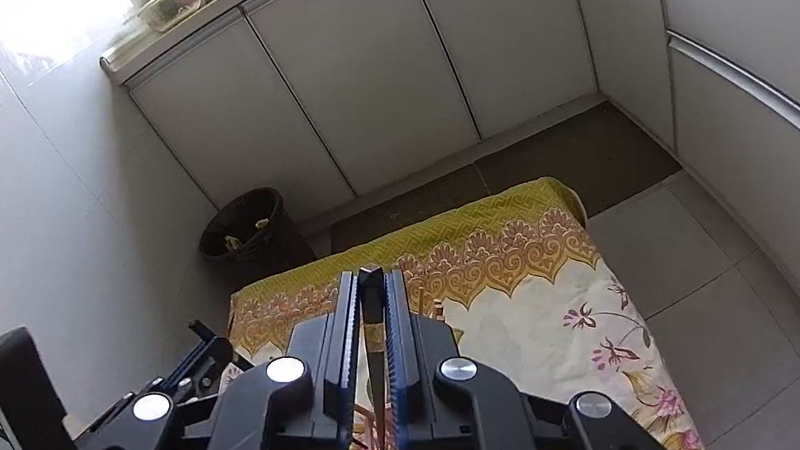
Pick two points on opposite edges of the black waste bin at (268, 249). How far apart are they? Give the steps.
Actual size: about 22.3 cm
Edge pixels: (213, 264), (291, 219)
Apparent size = sqrt((291 - 213)^2 + (264 - 219)^2) = 90 px
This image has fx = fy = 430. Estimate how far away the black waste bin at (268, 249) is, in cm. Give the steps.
Depth = focal length * actual size / apparent size = 430 * 22.3 / 90 = 106.5 cm
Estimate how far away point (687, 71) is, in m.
0.666
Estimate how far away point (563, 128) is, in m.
1.241
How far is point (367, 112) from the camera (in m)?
1.145
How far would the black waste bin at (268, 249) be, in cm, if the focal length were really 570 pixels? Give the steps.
Depth = focal length * actual size / apparent size = 570 * 22.3 / 90 = 141.2 cm
